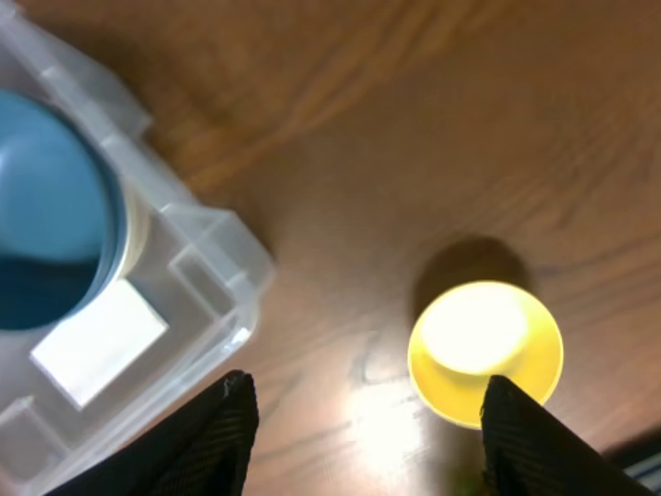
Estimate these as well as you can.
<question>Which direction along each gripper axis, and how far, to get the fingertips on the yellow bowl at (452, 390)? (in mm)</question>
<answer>right: 74, down: 199, forward: 224</answer>
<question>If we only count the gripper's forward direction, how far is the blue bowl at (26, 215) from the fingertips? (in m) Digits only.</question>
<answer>0.263</answer>
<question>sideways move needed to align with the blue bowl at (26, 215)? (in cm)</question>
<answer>left: 27.5</answer>
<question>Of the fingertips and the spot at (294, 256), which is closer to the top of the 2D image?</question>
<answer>the spot at (294, 256)</answer>
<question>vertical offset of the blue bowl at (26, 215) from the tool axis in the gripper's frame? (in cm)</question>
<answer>down: 5.5</answer>
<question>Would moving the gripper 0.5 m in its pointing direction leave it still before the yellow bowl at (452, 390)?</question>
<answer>nope</answer>
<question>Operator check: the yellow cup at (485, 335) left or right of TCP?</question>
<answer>right</answer>
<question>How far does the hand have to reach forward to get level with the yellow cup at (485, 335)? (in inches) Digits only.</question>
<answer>9.8</answer>
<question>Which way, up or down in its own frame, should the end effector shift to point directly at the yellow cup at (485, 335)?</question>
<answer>down</answer>
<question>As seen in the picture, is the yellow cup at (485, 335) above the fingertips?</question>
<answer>yep</answer>
